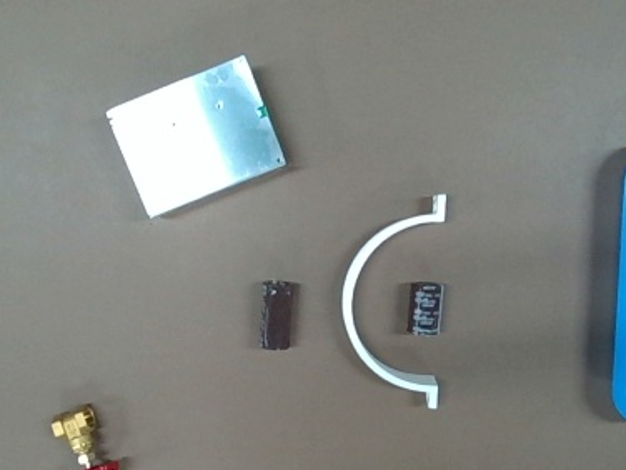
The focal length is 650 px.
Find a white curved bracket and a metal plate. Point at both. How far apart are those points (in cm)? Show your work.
White curved bracket: pixel (423, 384), depth ≈ 60.8 cm
Metal plate: pixel (198, 135), depth ≈ 56.0 cm
Gap in the image plane ≈ 30.1 cm
Depth gap = 60.8 - 56.0 = 4.8 cm
Total distance = √(gap in the image plane² + depth gap²) = √(30.1² + 4.8²) = 30.5 cm
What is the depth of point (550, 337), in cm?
62.4
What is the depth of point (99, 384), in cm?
63.4
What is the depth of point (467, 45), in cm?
58.5
